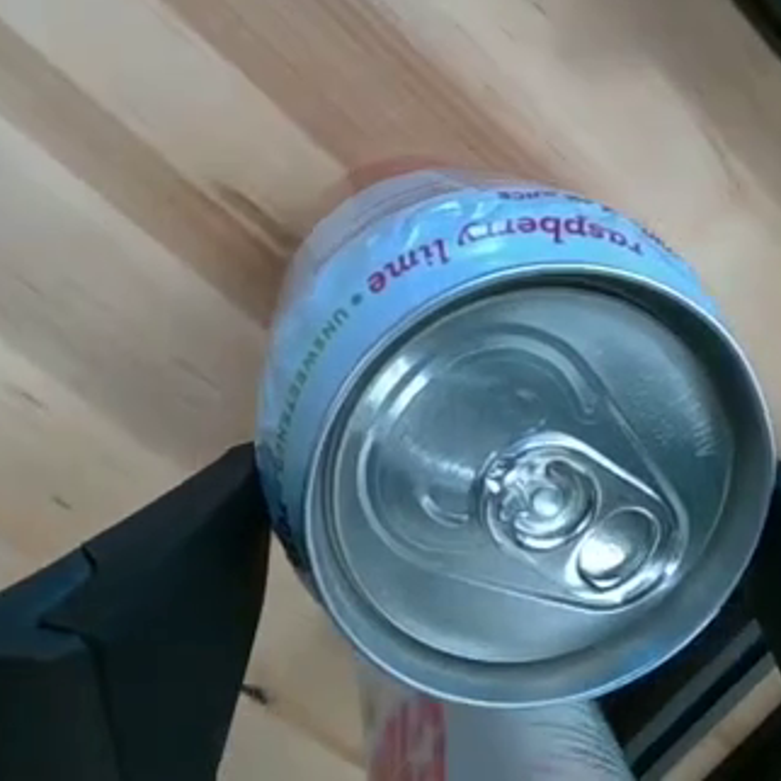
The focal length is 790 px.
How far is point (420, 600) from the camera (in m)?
0.094
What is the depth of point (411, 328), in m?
0.084
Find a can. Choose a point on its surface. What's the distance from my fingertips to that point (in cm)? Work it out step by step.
Where the fingertips would meet: at (521, 476), depth ~ 10.9 cm
Can: at (517, 437), depth ~ 9.0 cm
Forward = object depth - fingertip depth = 9.0 - 10.9 = -1.9 cm
Right of the fingertips ~ -0.2 cm
Down from the fingertips ~ -0.8 cm
Distance = sqrt(forward**2 + right**2 + down**2) = sqrt((-1.9)**2 + (-0.2)**2 + (-0.8)**2) = 2.1 cm
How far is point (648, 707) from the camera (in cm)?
23.9
